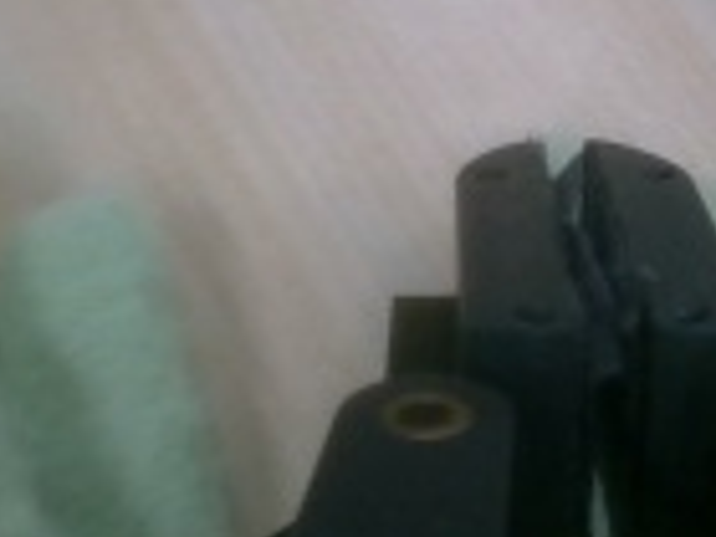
the surface at (x=519, y=104) distance from lens: 132 mm
the surface at (x=703, y=171) distance from lens: 129 mm
the surface at (x=646, y=314) distance from lens: 77 mm
the surface at (x=155, y=406) distance from lens: 101 mm
the surface at (x=115, y=324) distance from lens: 119 mm
